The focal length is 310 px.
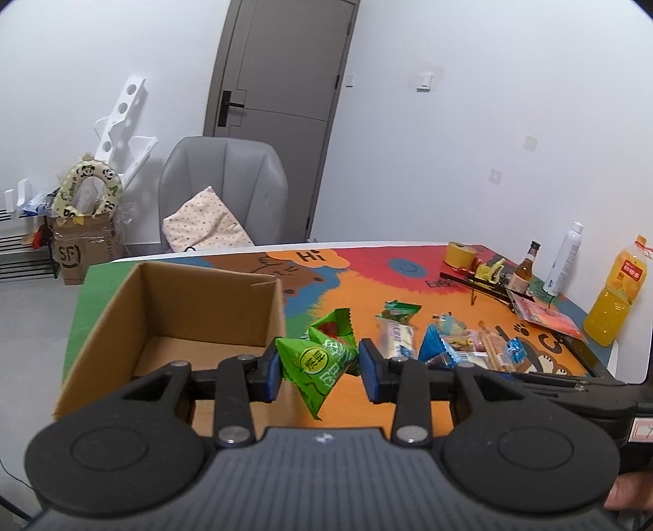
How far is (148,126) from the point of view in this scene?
1.437 m

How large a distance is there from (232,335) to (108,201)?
1439 millimetres

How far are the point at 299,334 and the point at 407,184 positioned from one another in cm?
123.3

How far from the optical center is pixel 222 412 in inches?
2.70

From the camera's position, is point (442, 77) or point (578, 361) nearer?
point (578, 361)

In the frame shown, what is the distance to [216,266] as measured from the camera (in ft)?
1.685

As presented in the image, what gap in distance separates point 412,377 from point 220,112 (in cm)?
194.8

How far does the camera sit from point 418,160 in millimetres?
1336

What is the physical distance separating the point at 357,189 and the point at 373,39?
1.023 m

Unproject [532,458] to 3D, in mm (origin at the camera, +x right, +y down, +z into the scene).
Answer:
(43, 38, 43)

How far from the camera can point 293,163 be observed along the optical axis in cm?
201.8

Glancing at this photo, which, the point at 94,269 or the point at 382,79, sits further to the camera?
the point at 382,79

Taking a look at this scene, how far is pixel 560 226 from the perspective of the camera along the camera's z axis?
781 mm

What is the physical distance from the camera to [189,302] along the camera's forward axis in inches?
12.12

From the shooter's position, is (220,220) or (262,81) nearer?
(220,220)

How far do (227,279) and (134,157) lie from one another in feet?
5.162

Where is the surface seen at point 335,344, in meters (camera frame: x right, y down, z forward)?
(0.006, 0.032, 0.136)

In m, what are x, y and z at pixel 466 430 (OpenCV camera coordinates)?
(0.032, 0.036, 0.057)

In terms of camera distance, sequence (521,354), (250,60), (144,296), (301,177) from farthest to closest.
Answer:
(301,177), (250,60), (521,354), (144,296)

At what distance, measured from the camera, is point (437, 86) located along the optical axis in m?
1.159

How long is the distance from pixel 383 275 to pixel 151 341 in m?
0.444

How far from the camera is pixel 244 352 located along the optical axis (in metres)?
0.334

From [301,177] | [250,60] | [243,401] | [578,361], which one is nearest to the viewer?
[243,401]
